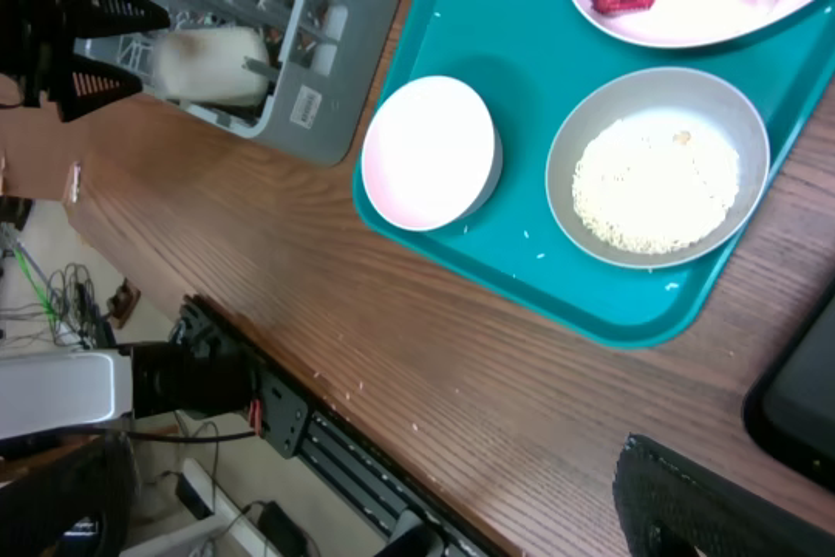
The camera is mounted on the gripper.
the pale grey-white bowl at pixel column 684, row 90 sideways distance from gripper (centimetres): right by 18.7
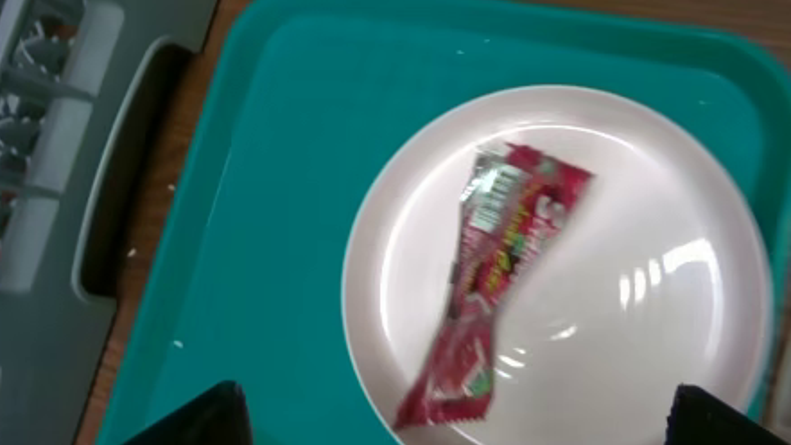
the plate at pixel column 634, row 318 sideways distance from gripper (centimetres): right by 7.8
